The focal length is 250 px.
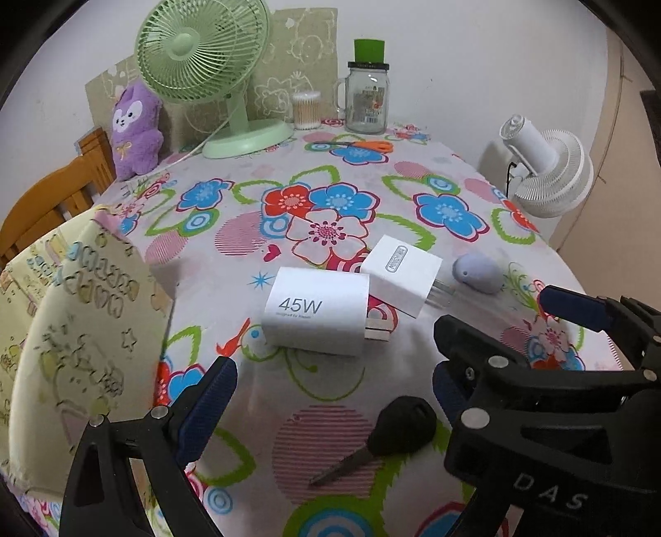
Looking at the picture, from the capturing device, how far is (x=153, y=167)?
1.221 feet

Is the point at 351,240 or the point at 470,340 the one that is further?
the point at 351,240

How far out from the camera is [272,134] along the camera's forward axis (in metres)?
0.363

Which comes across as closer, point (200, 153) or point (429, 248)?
point (429, 248)

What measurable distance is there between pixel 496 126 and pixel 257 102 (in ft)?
2.120

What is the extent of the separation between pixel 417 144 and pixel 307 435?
1.432ft

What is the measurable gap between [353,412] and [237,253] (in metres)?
0.153

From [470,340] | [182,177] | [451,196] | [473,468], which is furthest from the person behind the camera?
[182,177]

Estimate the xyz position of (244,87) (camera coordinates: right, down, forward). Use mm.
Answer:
(-148, -339, 309)

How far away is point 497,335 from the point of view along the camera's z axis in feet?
0.482

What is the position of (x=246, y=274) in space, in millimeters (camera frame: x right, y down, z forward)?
(-66, -11, 186)

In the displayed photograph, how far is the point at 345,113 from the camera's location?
382 millimetres

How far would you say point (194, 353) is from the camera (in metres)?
0.144

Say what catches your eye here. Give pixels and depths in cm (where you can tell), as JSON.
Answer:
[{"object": "smaller white charger", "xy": [402, 273], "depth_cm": 15.1}, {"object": "green desk fan", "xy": [206, 54]}, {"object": "yellow printed fabric box", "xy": [83, 310]}, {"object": "flowered tablecloth", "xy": [412, 169], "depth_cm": 29.7}, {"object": "glass jar", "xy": [368, 99]}, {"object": "purple plush", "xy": [131, 128]}]

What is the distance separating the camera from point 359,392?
5.15 inches

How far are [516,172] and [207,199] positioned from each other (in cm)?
67.8

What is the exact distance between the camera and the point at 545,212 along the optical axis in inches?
17.87

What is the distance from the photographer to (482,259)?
7.27 inches
